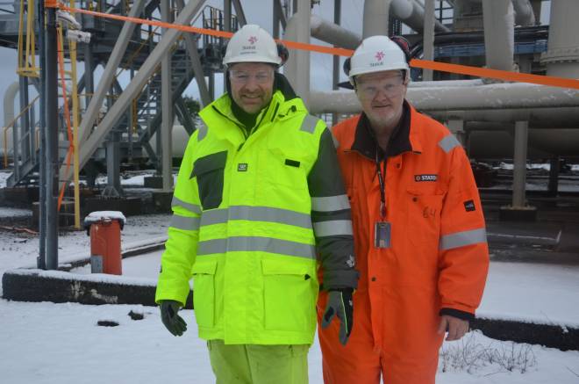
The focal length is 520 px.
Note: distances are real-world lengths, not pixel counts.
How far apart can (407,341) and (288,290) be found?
0.59m

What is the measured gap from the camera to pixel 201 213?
7.73ft

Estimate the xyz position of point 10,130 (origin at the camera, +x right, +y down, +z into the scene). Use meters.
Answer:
(-20.42, -4.50, 38.34)

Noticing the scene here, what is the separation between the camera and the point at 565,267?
673 cm

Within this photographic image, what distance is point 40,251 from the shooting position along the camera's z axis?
5.60 metres

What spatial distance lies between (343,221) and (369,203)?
0.55 feet

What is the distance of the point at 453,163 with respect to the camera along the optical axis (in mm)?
2213

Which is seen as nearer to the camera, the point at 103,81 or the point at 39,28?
the point at 39,28

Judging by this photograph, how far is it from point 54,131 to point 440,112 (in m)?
4.91

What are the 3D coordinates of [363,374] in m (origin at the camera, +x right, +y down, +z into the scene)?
(0.32, 0.80, 2.29)

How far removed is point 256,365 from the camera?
2.13 meters

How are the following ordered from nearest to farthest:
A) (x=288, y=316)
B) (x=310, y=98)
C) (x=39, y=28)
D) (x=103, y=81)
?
(x=288, y=316), (x=39, y=28), (x=310, y=98), (x=103, y=81)

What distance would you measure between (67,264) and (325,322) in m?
4.73

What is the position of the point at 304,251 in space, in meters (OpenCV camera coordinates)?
(0.06, 0.24, 2.13)

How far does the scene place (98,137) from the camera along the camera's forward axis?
9.80 meters

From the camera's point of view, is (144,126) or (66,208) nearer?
(66,208)

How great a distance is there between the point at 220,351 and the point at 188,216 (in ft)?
1.99

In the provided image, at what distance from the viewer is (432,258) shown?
2.24 meters

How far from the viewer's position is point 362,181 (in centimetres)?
232

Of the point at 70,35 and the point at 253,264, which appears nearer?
the point at 253,264

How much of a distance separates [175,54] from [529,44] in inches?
420

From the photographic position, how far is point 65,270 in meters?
5.88

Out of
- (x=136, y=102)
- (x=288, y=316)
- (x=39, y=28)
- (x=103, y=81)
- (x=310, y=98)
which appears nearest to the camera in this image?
(x=288, y=316)
